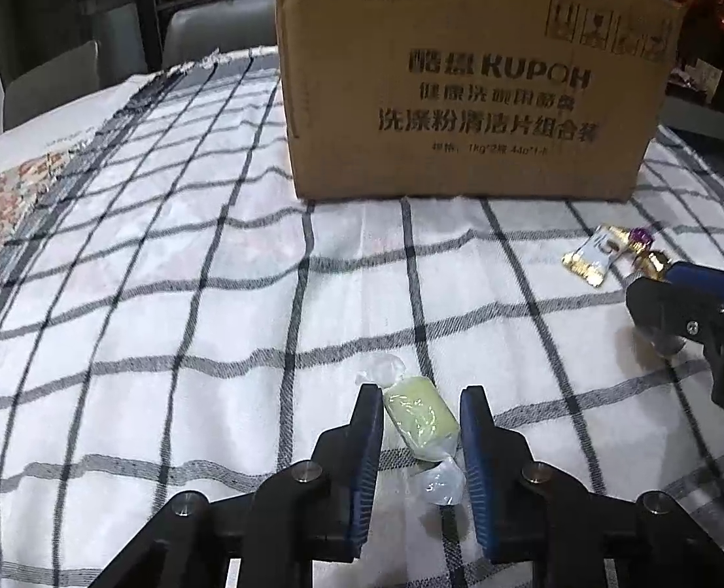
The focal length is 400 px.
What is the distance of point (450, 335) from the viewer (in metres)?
0.175

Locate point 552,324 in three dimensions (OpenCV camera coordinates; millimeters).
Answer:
(90, 15, 175)

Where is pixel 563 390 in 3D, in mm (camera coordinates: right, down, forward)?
(84, 41, 151)

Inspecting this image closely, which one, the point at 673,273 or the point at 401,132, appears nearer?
the point at 673,273

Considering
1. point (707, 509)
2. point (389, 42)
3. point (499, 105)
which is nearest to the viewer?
point (707, 509)

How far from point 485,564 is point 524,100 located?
0.221 meters

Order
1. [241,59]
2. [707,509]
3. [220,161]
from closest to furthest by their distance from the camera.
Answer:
[707,509] < [220,161] < [241,59]

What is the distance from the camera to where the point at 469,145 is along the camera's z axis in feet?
0.703

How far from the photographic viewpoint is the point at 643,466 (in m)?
0.122

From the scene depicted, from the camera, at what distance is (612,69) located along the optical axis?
167 mm

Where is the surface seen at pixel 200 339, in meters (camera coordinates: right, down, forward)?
(-0.079, 0.021, 0.183)

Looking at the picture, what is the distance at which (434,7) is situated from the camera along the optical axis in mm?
156

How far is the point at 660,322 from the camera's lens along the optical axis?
118mm

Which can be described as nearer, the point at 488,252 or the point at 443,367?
the point at 443,367

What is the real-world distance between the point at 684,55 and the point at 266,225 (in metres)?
2.847

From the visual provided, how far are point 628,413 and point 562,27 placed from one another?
0.633 ft

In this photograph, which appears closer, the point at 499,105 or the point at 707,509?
the point at 707,509

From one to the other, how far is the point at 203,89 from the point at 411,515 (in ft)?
1.799

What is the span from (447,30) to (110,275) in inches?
9.40

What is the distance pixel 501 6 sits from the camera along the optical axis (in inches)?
5.97

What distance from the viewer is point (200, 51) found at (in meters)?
0.627

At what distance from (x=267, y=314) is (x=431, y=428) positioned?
0.105m

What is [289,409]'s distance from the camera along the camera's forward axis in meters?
0.156
